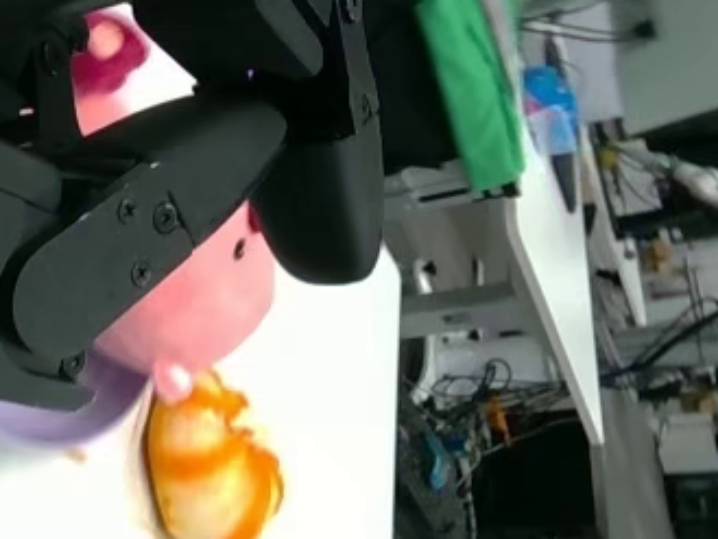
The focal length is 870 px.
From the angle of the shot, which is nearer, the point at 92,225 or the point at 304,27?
the point at 92,225

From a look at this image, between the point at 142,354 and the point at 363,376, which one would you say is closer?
the point at 142,354

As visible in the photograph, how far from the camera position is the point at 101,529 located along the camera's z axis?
1.386 feet

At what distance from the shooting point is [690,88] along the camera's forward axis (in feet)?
4.881

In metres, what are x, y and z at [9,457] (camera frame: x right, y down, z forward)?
(-0.153, 0.083, 0.372)

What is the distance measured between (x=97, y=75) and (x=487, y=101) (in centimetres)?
80.7

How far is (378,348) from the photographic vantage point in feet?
2.720

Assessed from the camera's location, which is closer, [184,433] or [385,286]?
[184,433]

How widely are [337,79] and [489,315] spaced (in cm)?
145.9

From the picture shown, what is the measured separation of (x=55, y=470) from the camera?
0.398m

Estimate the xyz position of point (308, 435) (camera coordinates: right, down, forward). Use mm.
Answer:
(-39, 122, 658)

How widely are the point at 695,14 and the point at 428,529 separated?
0.982 meters

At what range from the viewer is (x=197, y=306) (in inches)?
14.40

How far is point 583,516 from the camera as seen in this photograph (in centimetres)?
286.3

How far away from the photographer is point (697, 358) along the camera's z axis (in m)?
2.788

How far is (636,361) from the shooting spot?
2986 millimetres

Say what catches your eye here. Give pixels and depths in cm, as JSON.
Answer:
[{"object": "orange plush", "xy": [210, 472], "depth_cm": 45.6}, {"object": "doll", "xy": [195, 291], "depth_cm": 36.3}]
